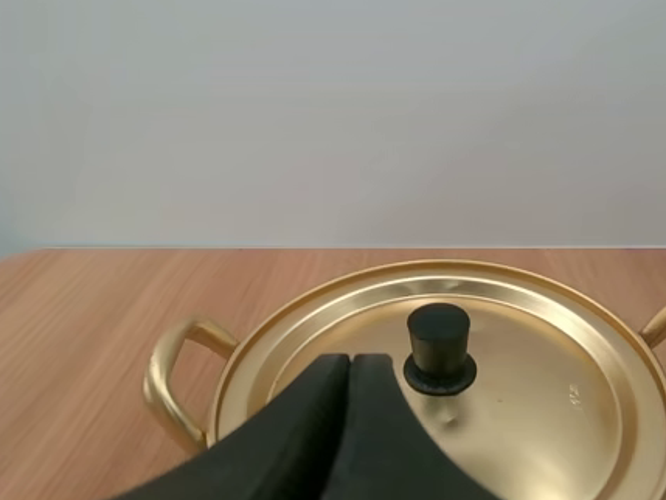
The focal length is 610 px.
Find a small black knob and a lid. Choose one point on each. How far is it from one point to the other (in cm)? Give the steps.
Small black knob: pixel (441, 368), depth ≈ 21.6 cm
Lid: pixel (565, 421), depth ≈ 21.2 cm
Difference in the image plane ≈ 4.7 cm
Depth difference = 21.6 - 21.2 = 0.4 cm
Straight-line distance = √(difference in the image plane² + depth difference²) = √(4.7² + 0.4²) = 4.7 cm
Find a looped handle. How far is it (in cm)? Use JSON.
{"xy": [199, 329], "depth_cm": 24.2}
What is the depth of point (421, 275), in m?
0.292
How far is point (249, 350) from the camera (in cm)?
24.9
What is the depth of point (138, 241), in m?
0.460
